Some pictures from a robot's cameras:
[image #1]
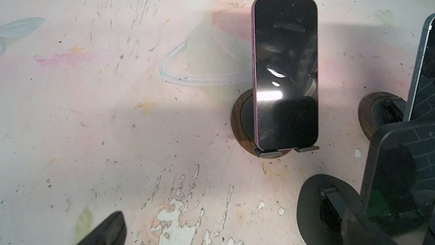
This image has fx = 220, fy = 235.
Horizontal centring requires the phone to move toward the left.
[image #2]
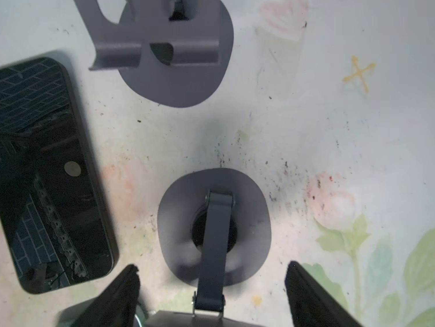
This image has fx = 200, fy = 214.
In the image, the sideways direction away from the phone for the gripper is right.
